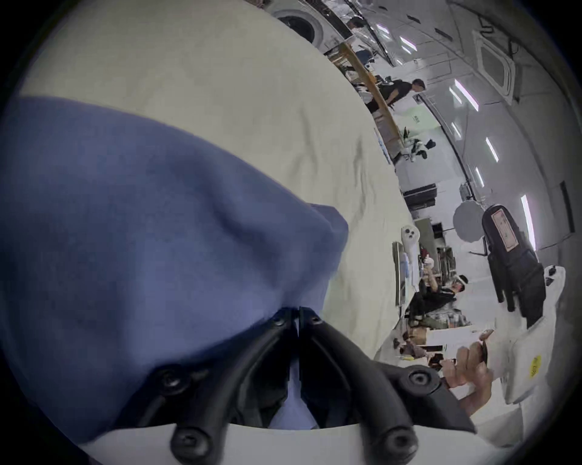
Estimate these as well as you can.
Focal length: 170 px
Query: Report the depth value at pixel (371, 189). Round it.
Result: about 0.33 metres
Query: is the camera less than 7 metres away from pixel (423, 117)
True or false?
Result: true
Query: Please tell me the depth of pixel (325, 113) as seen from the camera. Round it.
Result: about 0.25 metres
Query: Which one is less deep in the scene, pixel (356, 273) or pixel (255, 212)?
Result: pixel (255, 212)
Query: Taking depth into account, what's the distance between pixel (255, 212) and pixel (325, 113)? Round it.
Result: about 0.26 metres
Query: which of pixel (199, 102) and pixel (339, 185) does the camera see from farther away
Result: pixel (339, 185)
